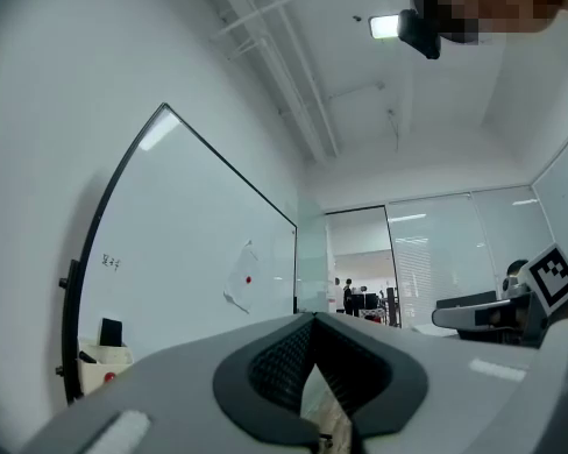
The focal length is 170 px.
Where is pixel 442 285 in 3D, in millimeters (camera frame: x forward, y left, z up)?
(1484, -1837, -706)

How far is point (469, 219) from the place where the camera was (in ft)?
4.93

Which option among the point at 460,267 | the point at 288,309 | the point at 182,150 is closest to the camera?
the point at 182,150

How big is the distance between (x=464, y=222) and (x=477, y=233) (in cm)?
22.4

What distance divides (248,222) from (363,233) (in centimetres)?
280.6

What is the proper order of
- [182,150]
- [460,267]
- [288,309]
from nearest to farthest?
[182,150]
[288,309]
[460,267]

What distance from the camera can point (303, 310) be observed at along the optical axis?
4.370 feet

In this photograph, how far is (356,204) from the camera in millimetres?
2454

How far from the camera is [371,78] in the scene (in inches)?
66.31

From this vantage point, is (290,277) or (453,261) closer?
(290,277)

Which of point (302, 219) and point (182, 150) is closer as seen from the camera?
point (182, 150)

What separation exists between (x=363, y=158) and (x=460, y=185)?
5.212 ft

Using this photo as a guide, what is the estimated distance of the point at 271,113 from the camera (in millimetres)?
2068

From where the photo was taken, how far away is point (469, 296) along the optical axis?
1280mm

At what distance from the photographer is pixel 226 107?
1.28 metres

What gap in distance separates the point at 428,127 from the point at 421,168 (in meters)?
0.86

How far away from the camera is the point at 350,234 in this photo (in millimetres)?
3230

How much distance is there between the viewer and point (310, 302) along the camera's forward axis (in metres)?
1.50

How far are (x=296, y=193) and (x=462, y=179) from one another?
2522 millimetres

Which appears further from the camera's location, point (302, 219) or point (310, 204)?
point (310, 204)

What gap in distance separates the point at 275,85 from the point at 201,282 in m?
2.43

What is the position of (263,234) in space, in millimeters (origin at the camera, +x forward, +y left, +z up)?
(997, 115, -42)

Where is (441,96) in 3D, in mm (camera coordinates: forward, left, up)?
(1550, -2174, 1962)
